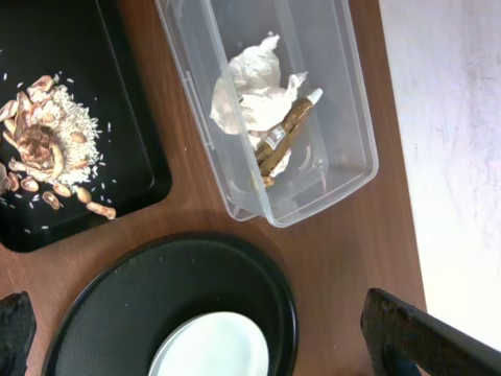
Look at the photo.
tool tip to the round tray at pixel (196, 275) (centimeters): 37.2
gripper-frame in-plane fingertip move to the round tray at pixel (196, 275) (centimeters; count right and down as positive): -0.7, 23.4
